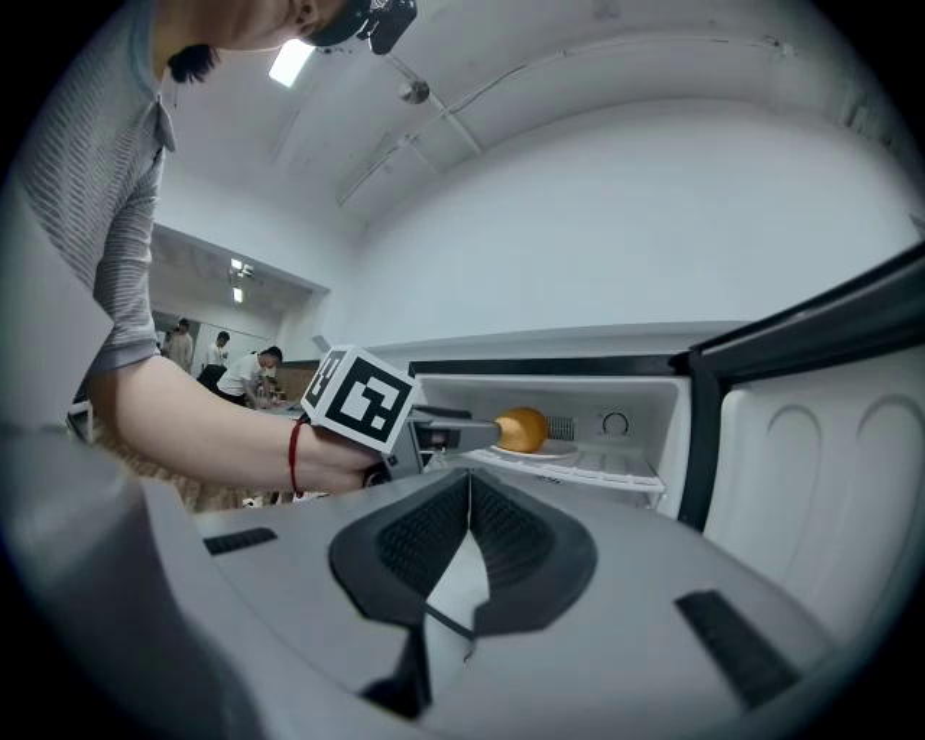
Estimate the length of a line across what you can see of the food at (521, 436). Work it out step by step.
Actual size ≈ 6.5 cm
Edges: (521, 408), (521, 453)
Size in pixels = 453 − 408 = 45 px
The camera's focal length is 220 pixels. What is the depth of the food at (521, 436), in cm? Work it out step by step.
Depth = focal length × actual size ÷ size in pixels = 220 × 6.5 ÷ 45 = 31.8 cm
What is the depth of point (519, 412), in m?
0.31
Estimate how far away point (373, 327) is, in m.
1.95
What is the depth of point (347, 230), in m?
2.61
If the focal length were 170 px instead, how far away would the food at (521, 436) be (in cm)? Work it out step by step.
Depth = focal length × actual size ÷ size in pixels = 170 × 6.5 ÷ 45 = 24.6 cm
